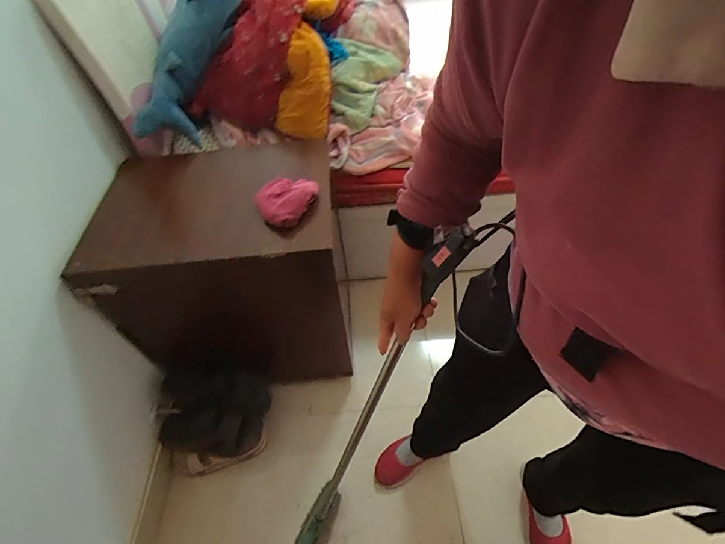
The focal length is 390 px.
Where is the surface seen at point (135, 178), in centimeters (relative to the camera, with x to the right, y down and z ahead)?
(-54.3, -22.5, 93.4)

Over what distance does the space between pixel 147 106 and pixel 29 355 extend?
690 mm

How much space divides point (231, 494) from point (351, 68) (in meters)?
1.26

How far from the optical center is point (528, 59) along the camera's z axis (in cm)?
19.9

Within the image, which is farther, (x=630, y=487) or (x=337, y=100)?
(x=337, y=100)

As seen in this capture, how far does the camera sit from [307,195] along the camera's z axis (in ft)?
2.71

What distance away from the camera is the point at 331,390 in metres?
1.22

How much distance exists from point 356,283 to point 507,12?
4.303ft

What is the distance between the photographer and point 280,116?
108.9 cm

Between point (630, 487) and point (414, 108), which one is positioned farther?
point (414, 108)

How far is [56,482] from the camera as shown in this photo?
979 millimetres

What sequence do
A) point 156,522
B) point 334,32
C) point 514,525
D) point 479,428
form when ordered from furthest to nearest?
point 334,32
point 156,522
point 514,525
point 479,428

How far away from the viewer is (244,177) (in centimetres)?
104.8

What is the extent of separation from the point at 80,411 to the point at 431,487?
957 millimetres

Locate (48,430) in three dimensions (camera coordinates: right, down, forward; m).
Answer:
(-0.794, 0.400, 0.988)

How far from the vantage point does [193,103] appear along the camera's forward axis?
1150 mm

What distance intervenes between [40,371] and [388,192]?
3.410ft

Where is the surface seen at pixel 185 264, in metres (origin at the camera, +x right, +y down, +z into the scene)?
(-0.360, -0.016, 0.792)

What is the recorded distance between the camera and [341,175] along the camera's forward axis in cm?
111.9

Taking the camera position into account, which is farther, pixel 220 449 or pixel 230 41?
pixel 230 41

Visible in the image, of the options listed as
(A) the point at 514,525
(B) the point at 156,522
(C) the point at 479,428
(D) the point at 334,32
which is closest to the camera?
(C) the point at 479,428

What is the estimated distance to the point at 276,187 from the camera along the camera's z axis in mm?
874

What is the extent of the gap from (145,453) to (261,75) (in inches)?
43.44
